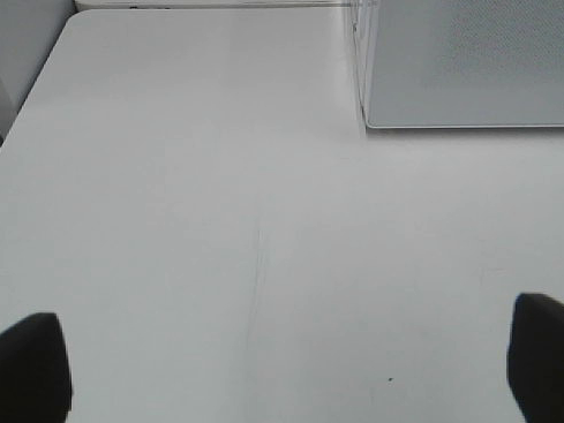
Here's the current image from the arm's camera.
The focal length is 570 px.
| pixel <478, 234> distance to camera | 46.5 cm |
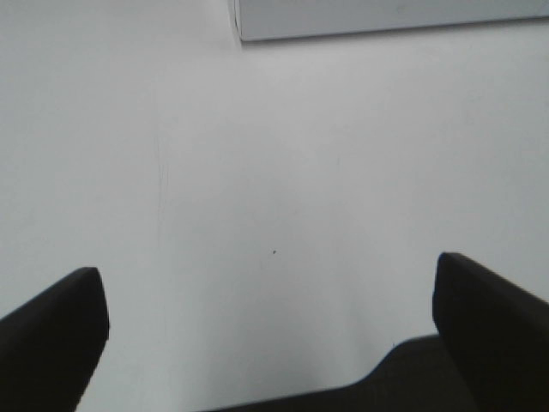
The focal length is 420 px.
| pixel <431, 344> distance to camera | 33.9 cm |
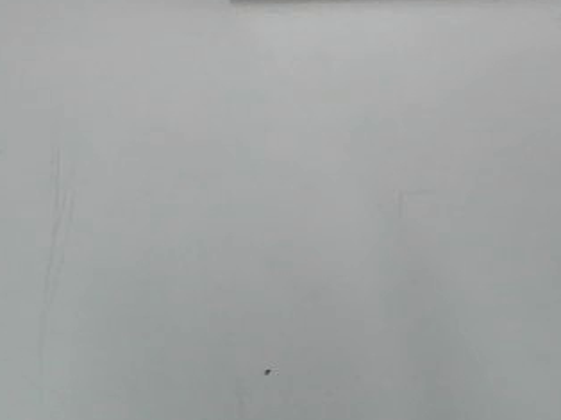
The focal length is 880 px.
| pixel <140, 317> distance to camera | 41.2 cm |
